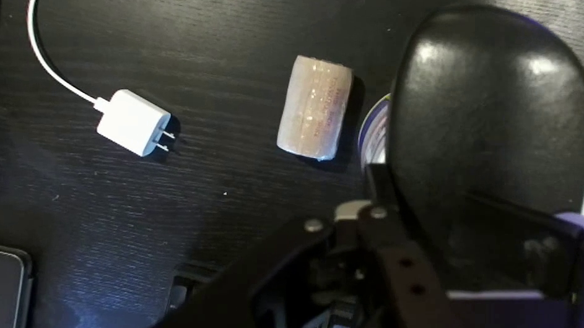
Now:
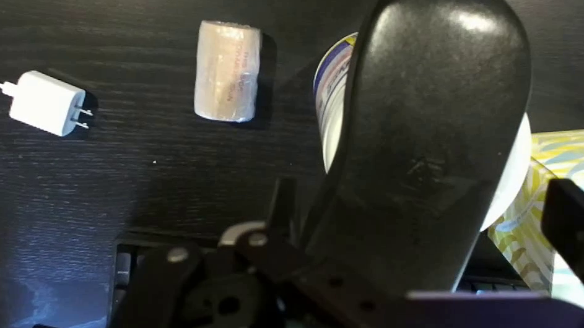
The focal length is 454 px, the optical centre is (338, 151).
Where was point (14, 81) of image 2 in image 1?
[107, 98]
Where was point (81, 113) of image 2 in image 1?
[163, 135]
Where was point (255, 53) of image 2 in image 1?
[346, 91]
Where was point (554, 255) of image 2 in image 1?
out of view
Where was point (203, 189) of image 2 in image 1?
[269, 227]
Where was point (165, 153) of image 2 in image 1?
[236, 186]
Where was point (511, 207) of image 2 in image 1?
out of view
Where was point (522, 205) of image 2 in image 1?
out of view
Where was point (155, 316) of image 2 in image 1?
on the gripper
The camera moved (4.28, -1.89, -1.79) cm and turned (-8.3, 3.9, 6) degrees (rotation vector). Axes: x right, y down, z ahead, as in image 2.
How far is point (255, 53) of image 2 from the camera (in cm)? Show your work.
In image 1: (346, 91)
Lens distortion: small
Without the rotation = (346, 91) rotated by (8.3, -3.9, -6) degrees = (305, 23)
Shift in x = 305 - 255 = 50 px
Pixels from centre = 305 - 338 = -33 px
Depth = (focal length · move right - pixels from centre · move ahead) / shift = (454 · 4.28 - (-33) · (-1.79)) / 50 = (1943.12 - 59.07) / 50 = 1884.05 / 50 = 37.7 cm
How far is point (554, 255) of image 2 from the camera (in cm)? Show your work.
In image 1: out of view, so can't triangulate
Depth by eye ≈ 35.0 cm
